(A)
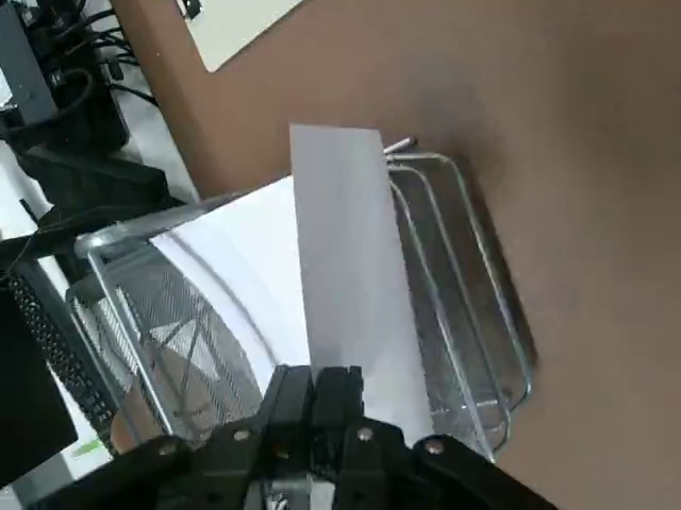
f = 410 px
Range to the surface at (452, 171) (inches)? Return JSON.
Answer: {"answer_in": 14.4}
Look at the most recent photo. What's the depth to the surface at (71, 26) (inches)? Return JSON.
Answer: {"answer_in": 20.8}
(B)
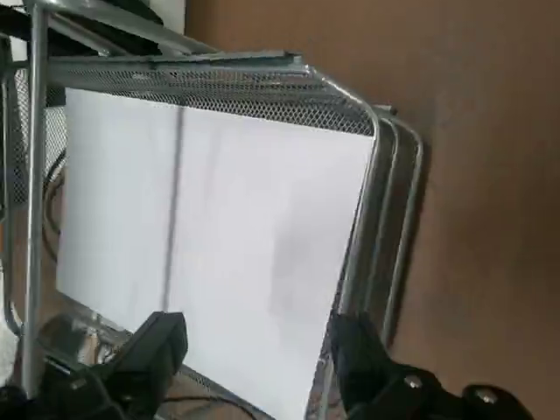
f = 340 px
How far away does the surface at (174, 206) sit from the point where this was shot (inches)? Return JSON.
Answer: {"answer_in": 11.0}
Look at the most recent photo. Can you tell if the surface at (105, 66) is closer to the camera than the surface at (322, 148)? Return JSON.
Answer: {"answer": false}
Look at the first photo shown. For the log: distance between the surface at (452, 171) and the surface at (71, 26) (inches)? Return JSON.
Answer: {"answer_in": 20.7}
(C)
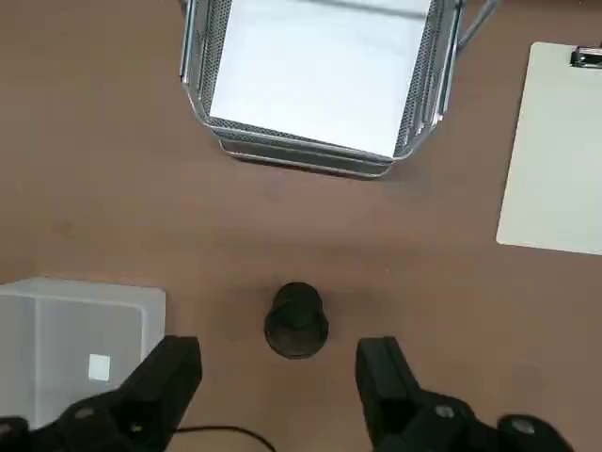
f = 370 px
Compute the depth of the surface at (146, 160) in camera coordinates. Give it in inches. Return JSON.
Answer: {"answer_in": 22.5}
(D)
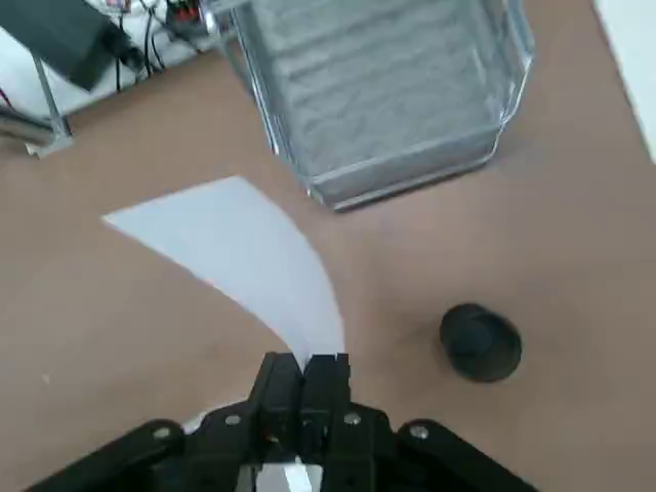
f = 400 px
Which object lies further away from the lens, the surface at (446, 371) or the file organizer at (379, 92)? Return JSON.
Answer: {"answer": "surface at (446, 371)"}
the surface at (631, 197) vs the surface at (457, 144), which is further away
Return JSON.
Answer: {"answer": "surface at (631, 197)"}
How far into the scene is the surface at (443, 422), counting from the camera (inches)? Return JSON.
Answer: {"answer_in": 23.2}
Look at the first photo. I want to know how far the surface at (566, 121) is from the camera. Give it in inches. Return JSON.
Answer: {"answer_in": 13.8}
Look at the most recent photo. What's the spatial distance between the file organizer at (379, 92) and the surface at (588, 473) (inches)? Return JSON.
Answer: {"answer_in": 23.4}
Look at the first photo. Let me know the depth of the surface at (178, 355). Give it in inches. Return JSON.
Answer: {"answer_in": 15.6}
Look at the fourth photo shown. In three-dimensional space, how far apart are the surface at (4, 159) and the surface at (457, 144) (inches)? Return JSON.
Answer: {"answer_in": 29.9}
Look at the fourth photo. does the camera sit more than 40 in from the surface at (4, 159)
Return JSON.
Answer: {"answer": false}
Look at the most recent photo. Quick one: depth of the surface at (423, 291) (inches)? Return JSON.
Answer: {"answer_in": 23.2}
